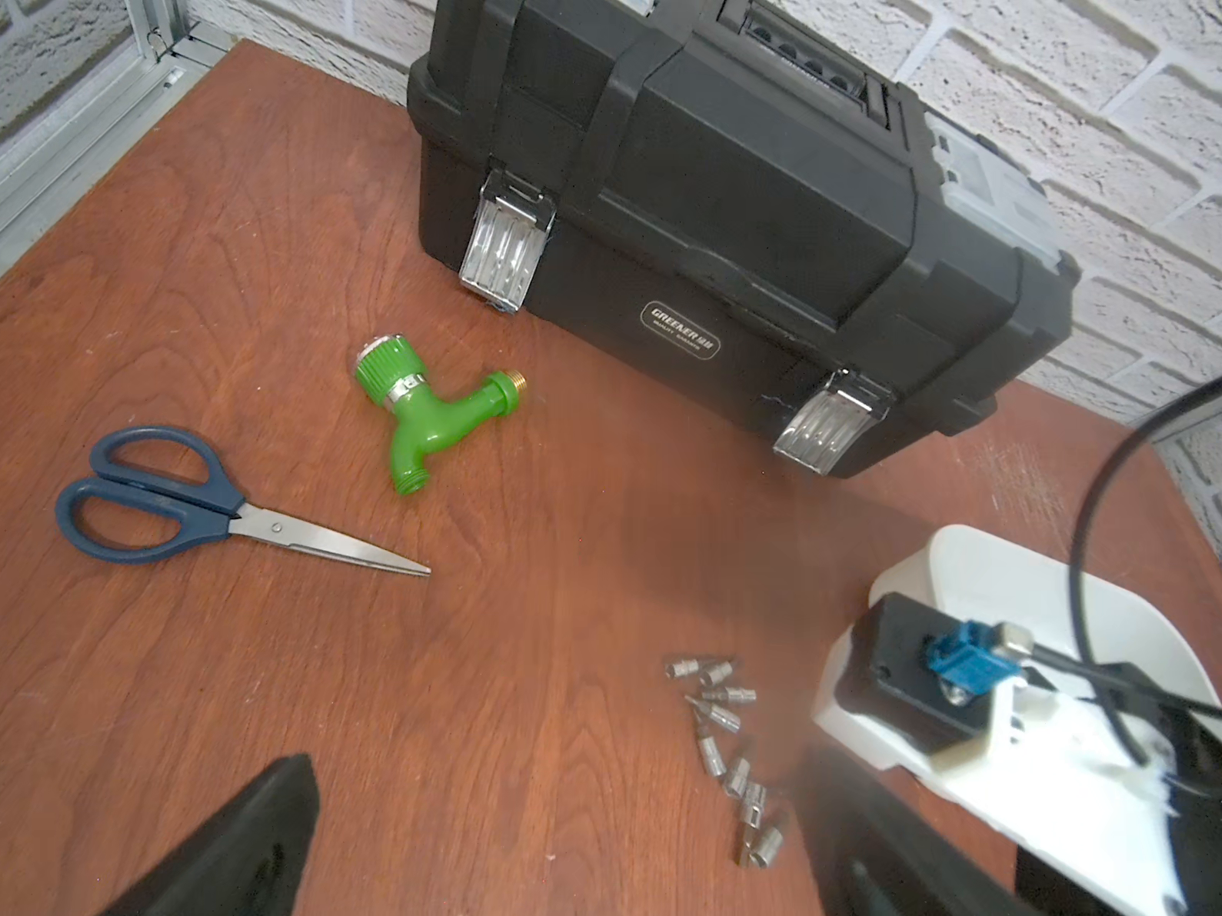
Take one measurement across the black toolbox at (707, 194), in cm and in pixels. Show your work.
Physical span ~ 38.8 cm
Edges: (429, 51), (1032, 362)
Apparent span = sqrt((1032 - 429)**2 + (362 - 51)**2) = 678 px
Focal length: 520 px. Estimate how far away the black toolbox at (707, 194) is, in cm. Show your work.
Distance = focal length * physical span / apparent span = 520 * 38.8 / 678 = 29.8 cm
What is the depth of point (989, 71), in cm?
42.8
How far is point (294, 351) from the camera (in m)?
0.319
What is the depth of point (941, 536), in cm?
34.4
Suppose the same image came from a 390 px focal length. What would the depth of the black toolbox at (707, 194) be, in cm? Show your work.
Distance = focal length * physical span / apparent span = 390 * 38.8 / 678 = 22.3 cm
